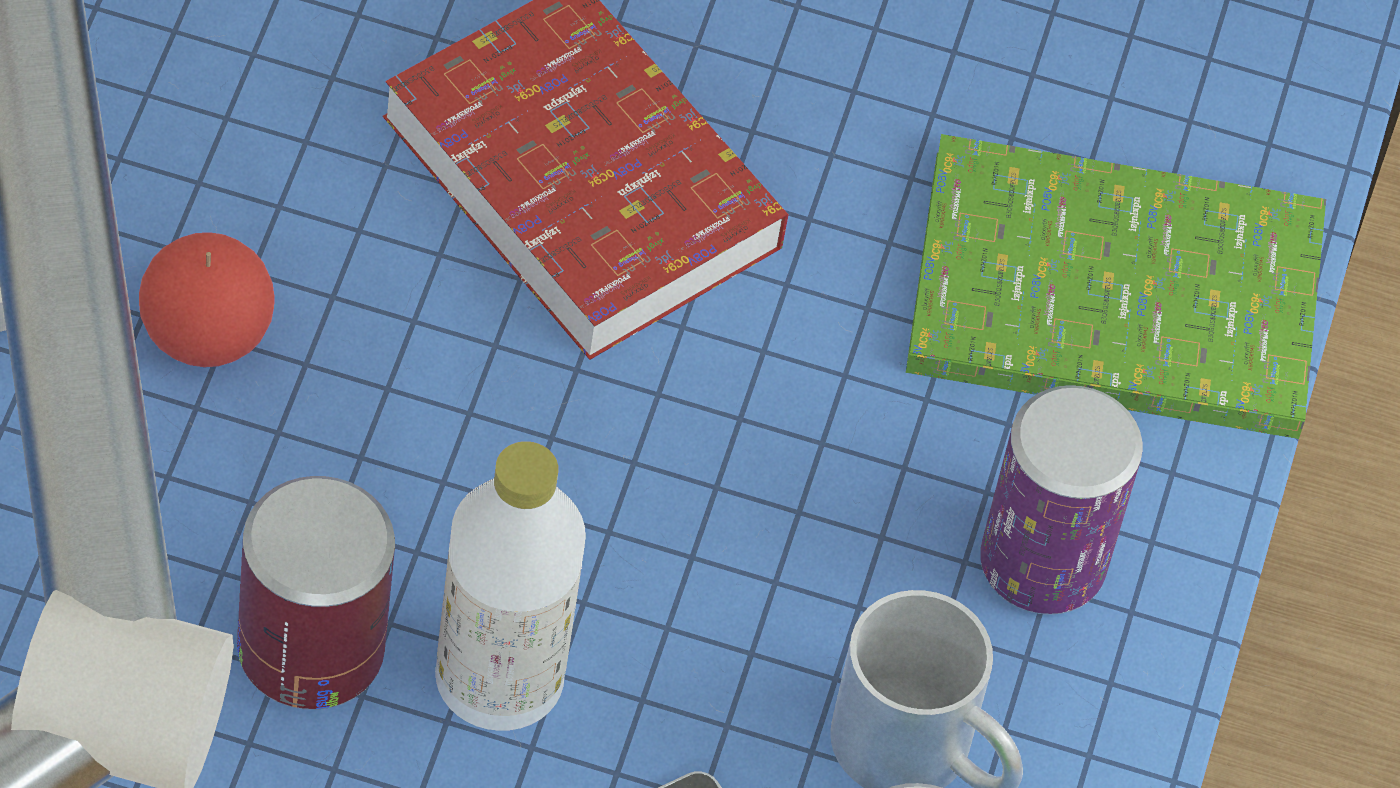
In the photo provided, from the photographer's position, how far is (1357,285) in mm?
3886

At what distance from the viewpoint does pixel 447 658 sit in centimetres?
286.7

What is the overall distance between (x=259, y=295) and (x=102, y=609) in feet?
1.323

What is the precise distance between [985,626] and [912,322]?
187 millimetres

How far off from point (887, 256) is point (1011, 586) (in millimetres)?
221

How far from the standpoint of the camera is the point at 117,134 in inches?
120.78

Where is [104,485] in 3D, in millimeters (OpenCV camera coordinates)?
(-268, 41, 2608)

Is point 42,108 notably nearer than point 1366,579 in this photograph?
Yes

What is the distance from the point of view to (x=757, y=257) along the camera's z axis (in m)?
3.062

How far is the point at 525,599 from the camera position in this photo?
2.787 m

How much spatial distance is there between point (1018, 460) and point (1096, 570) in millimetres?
97

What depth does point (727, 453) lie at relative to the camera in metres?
2.996

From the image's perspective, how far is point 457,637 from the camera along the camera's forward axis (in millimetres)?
2840

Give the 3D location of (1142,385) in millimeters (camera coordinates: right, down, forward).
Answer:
(231, -4, 3022)

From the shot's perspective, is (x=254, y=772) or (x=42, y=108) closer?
(x=42, y=108)

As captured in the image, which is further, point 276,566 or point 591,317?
point 591,317

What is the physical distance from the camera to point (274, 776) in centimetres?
286.8
